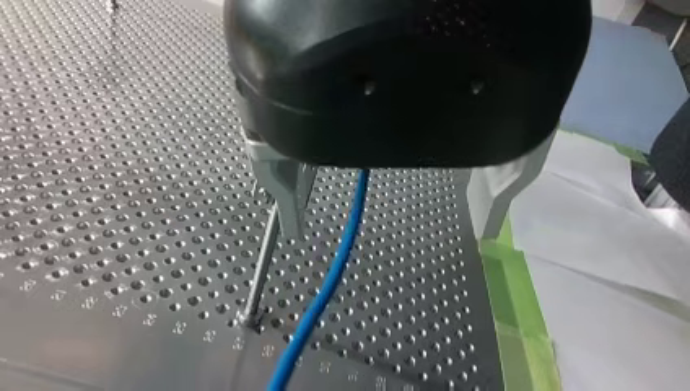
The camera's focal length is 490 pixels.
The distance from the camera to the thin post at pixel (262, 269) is 32.0 cm.
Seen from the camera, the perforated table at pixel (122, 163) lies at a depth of 44.6 cm.
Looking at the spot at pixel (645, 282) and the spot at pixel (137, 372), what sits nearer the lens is the spot at pixel (137, 372).
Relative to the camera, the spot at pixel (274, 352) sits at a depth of 33.3 cm.
